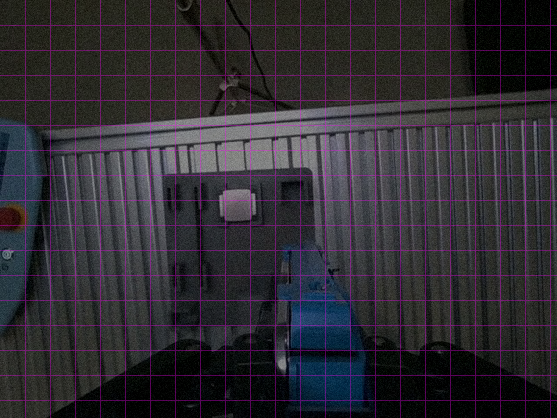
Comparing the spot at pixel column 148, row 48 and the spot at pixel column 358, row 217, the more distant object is the spot at pixel column 148, row 48.
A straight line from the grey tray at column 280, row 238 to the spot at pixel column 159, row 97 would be 3 feet long.
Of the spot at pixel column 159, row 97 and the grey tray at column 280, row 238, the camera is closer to the grey tray at column 280, row 238.
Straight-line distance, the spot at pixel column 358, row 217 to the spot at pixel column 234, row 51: 3 feet.
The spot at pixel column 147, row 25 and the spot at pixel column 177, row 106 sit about 1 foot from each other.
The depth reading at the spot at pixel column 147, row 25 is 4 feet.
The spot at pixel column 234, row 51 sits 4 feet from the camera.
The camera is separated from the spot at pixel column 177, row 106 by 4 feet.
